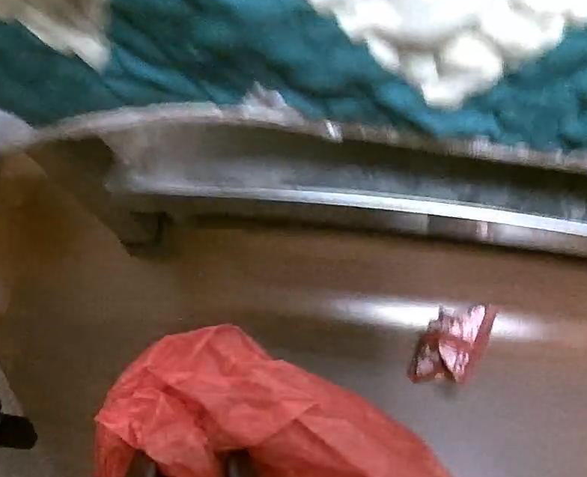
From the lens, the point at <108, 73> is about 22 cm away.
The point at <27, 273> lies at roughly 47 cm from the camera.
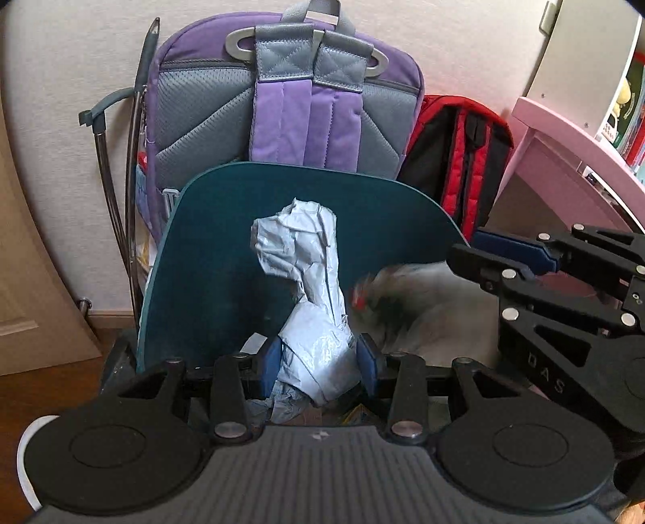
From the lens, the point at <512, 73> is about 42 cm away.
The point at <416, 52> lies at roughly 39 cm from the camera.
